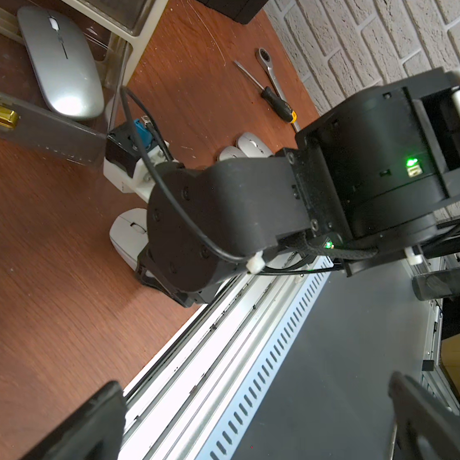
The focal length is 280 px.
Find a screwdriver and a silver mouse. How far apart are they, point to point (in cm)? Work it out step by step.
Screwdriver: pixel (280, 106), depth ≈ 54.6 cm
Silver mouse: pixel (62, 61), depth ≈ 26.7 cm
Difference in the image plane ≈ 24.0 cm
Depth difference = 54.6 − 26.7 = 27.9 cm
Distance = √(difference in the image plane² + depth difference²) = √(24.0² + 27.9²) = 36.8 cm
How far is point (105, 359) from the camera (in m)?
0.264
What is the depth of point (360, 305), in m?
0.577
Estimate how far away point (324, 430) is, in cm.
42.3
